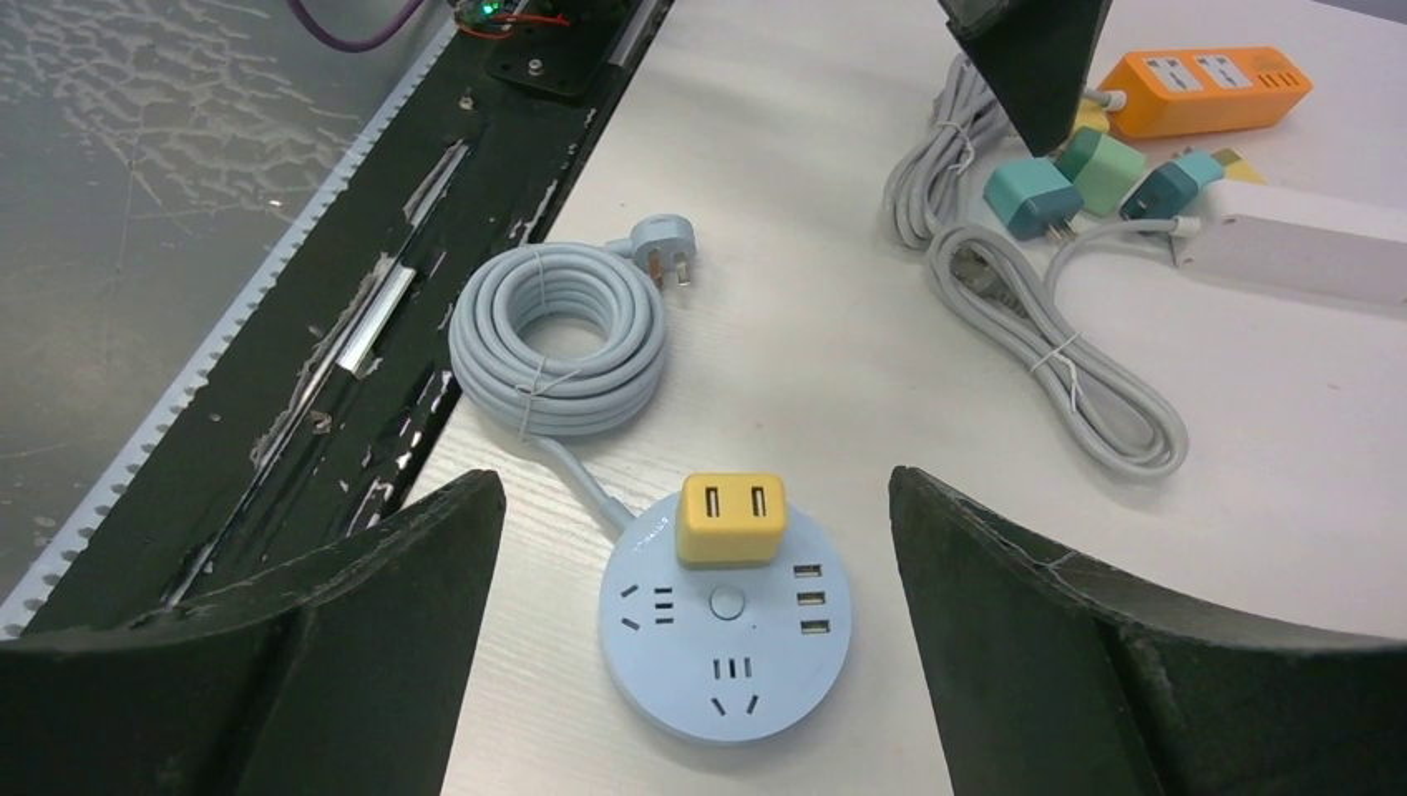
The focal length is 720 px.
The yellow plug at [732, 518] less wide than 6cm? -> Yes.
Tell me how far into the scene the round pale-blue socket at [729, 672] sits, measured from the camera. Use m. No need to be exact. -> Approx. 0.29m.
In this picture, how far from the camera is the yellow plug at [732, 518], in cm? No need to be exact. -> Approx. 27cm.
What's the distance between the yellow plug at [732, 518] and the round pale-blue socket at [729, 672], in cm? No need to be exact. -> Approx. 7cm.
